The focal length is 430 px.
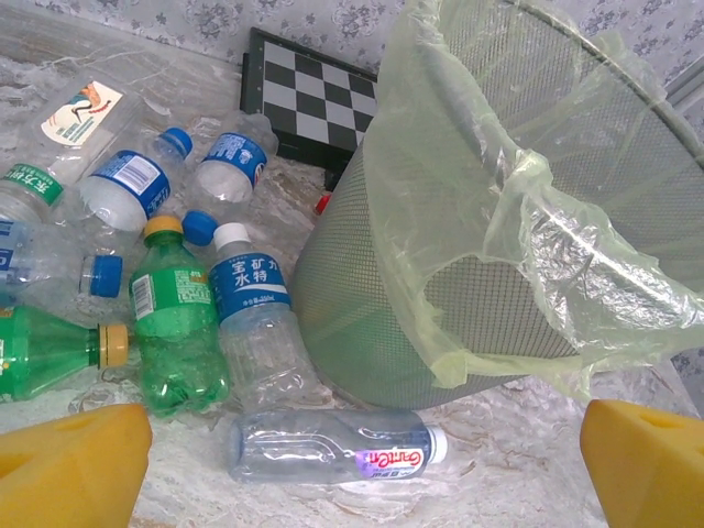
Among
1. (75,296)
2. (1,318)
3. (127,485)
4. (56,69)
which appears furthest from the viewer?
(56,69)

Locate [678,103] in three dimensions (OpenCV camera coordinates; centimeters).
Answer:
(58.0, -29.0, 77.1)

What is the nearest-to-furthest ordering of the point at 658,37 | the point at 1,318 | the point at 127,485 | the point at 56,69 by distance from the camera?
the point at 127,485
the point at 1,318
the point at 56,69
the point at 658,37

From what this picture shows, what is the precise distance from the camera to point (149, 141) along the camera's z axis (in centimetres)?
39.1

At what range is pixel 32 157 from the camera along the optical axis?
332mm

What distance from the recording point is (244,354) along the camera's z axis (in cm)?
33.2

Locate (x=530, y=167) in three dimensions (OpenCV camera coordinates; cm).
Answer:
(6.4, -3.6, 15.9)

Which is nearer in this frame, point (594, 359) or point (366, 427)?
point (594, 359)

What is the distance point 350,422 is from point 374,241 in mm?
162

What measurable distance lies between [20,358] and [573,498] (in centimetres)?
51.7

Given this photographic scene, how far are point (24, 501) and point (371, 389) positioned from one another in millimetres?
316

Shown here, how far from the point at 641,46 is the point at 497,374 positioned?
0.710m

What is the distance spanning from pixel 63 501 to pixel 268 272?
0.293 m

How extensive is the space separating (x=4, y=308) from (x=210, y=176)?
19.2cm

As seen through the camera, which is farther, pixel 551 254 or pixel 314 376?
pixel 314 376

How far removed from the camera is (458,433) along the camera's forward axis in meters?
0.435

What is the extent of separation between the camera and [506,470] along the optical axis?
0.438 meters

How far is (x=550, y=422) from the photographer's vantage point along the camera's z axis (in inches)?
19.65

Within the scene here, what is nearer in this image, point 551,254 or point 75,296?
point 551,254

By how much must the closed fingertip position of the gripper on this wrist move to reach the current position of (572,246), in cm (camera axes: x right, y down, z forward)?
(8.2, -4.2, 7.4)

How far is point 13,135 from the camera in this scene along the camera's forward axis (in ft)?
1.261

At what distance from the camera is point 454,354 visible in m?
0.246

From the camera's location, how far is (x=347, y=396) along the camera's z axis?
15.41 inches

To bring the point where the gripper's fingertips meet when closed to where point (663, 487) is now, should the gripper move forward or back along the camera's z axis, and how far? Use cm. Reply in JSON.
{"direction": "back", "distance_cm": 2.4}

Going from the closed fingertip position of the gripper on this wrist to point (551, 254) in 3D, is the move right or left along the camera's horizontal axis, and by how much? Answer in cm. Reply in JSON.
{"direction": "right", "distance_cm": 7.3}

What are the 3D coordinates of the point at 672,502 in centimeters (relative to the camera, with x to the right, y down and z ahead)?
(5.0, 3.7, 6.7)

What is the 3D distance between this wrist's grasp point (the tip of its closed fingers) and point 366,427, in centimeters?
26.5
